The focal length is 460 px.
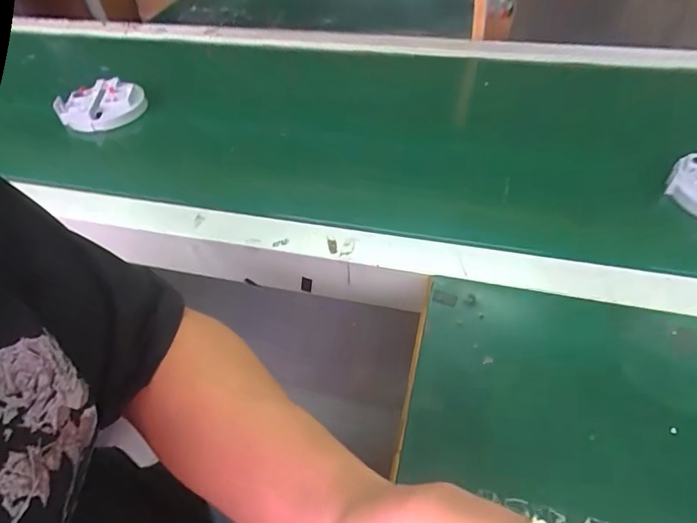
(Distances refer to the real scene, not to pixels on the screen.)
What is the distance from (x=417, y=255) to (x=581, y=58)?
1.742 feet

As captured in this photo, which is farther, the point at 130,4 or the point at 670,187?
the point at 130,4

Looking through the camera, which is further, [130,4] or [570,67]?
[130,4]

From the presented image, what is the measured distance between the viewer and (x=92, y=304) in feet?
0.89

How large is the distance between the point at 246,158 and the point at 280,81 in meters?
0.21

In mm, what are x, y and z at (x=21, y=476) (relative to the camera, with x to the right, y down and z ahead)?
(-140, 92, 195)

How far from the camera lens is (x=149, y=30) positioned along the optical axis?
812 millimetres

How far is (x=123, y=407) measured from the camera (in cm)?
31.0

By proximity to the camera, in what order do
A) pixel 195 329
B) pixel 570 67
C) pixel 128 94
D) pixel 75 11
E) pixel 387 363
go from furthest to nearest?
pixel 75 11 > pixel 570 67 > pixel 128 94 > pixel 387 363 > pixel 195 329

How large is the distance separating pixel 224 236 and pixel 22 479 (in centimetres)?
26.3

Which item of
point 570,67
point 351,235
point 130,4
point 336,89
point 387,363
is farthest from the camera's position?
point 130,4

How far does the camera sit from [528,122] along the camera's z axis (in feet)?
3.00

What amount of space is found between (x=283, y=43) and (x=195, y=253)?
0.47m

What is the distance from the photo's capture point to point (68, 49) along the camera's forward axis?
3.062 ft

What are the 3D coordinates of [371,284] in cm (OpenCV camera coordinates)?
(2.1, 2.1, 41.7)

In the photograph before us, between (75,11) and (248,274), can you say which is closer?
(248,274)

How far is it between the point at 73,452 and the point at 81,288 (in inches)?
3.62

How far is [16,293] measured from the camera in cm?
27.1

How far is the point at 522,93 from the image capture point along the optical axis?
0.82 metres

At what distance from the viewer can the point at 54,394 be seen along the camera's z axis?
0.22 m

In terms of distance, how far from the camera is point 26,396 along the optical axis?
210 mm

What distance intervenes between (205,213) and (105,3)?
154.8 cm

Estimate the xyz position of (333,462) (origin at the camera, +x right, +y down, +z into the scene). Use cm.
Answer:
(-0.7, 9.3, 21.1)
